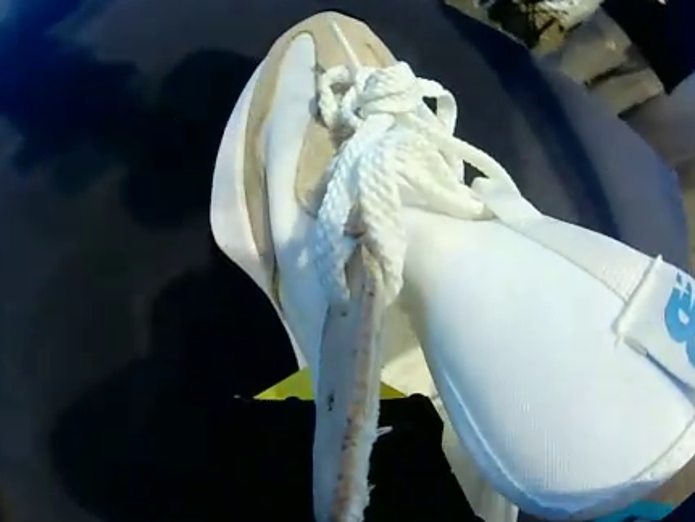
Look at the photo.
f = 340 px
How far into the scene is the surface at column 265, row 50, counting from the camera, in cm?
25.7 cm.
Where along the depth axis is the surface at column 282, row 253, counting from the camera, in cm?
11.1 cm.
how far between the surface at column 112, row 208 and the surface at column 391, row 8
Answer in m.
0.357 m.
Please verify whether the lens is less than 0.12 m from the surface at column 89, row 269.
Nope.
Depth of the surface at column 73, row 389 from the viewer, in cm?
16.5 cm.
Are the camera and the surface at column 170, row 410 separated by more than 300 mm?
Nope.
